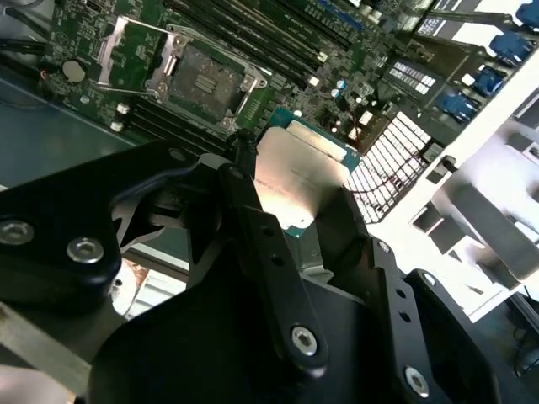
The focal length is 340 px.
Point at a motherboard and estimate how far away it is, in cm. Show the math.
Location: (186, 71)
Edge pixels: (41, 77), (380, 77)
Apparent size = 380 - 41 = 339 px
True size ≈ 32.5 cm
Distance = focal length × true size / apparent size = 340 × 32.5 / 339 = 32.6 cm
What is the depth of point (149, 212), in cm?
10.4
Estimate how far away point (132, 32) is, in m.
0.300
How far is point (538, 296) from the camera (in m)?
1.543
